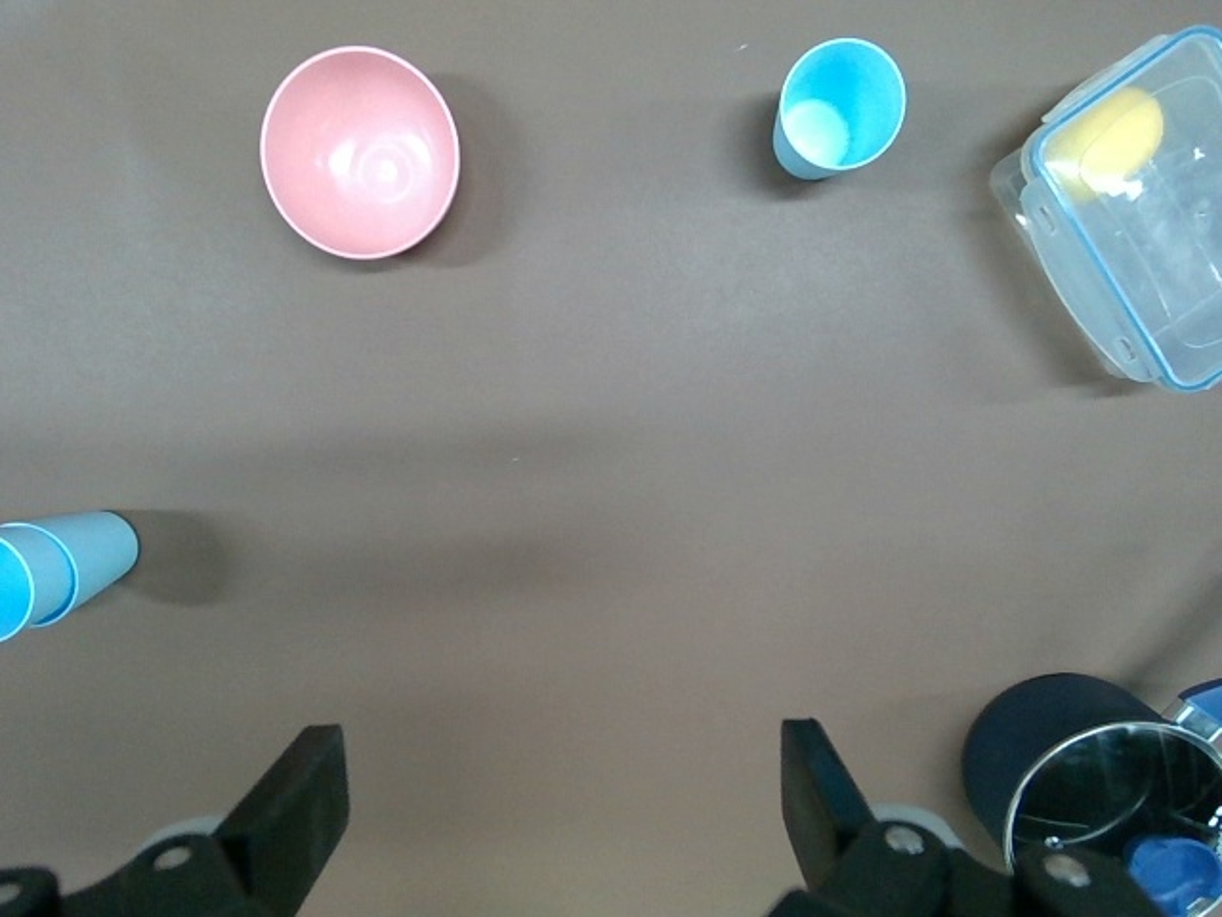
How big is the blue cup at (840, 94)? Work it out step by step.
Physical size ≈ 9.1 cm
Edge pixels: (840, 39), (840, 172)
Apparent size = 172 - 39 = 133 px
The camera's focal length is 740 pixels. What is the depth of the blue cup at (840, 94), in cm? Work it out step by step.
Depth = focal length * physical size / apparent size = 740 * 9.1 / 133 = 50.6 cm
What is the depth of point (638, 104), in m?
0.531
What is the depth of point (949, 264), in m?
0.541
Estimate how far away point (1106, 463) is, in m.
0.561
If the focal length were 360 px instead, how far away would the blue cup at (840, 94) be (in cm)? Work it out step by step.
Depth = focal length * physical size / apparent size = 360 * 9.1 / 133 = 24.6 cm
